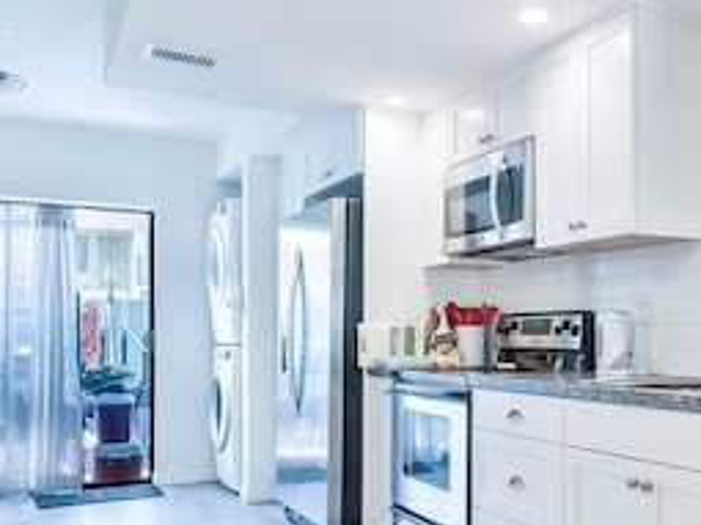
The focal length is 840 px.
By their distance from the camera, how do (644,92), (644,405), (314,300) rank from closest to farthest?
(644,405) → (644,92) → (314,300)

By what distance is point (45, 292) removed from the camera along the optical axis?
6329 mm

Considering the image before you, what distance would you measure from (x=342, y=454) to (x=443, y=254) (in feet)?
3.65

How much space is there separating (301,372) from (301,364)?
0.15 ft

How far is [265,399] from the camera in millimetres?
5733

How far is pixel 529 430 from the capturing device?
112 inches

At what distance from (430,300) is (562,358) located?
3.47 ft

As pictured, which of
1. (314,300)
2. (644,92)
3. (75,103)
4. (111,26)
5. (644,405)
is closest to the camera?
(644,405)

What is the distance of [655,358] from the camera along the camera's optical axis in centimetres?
304

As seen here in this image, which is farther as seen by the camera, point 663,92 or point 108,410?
point 108,410

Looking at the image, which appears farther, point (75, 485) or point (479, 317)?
point (75, 485)

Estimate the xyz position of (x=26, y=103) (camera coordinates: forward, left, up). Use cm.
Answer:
(585, 193, 100)

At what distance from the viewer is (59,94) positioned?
558 cm

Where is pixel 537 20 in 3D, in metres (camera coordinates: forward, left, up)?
(3.08, -0.71, 0.91)

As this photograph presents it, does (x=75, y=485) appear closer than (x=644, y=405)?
No

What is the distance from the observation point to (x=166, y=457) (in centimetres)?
649

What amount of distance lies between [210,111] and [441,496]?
323 centimetres

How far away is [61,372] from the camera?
634cm

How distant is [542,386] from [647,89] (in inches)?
43.3

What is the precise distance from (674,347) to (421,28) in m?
1.57

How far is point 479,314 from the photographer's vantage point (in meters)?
4.12

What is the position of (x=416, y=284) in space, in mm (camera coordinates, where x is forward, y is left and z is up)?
(4421, -367, -114)

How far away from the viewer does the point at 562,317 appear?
3538 millimetres
